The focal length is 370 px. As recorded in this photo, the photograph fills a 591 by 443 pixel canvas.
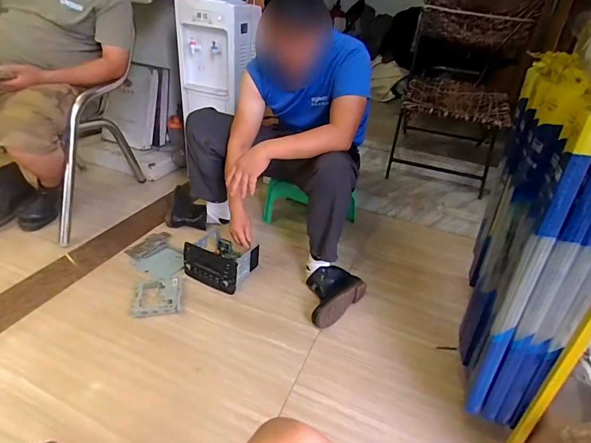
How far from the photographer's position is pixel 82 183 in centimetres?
180.6

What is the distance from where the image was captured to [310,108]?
1.185 m

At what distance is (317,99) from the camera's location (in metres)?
1.147

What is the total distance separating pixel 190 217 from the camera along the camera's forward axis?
151.3cm

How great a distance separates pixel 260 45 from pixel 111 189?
3.462 feet

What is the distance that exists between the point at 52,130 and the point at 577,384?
1536 mm

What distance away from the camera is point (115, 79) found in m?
1.410

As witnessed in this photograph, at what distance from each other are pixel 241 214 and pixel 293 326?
0.397m

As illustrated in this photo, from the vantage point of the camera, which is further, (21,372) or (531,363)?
(21,372)

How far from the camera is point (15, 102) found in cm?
115.7

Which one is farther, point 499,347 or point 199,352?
point 199,352

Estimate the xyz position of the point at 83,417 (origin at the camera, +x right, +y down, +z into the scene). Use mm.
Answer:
(-467, 432, 862)

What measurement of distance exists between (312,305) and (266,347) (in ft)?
0.705

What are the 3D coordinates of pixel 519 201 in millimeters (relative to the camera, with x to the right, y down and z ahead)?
(436, -40, 699)

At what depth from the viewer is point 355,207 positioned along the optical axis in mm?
1593

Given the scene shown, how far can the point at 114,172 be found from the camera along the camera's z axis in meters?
1.865

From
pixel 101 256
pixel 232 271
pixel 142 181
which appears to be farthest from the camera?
pixel 142 181

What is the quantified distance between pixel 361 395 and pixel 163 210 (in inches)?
40.77

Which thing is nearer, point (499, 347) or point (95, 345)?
point (499, 347)

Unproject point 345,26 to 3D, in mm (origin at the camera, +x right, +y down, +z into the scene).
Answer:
(335, -1306, 2415)

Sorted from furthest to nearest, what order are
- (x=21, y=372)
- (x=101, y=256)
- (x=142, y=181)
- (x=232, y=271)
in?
1. (x=142, y=181)
2. (x=101, y=256)
3. (x=232, y=271)
4. (x=21, y=372)

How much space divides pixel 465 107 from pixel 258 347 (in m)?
1.109

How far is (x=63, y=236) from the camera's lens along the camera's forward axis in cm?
135.7
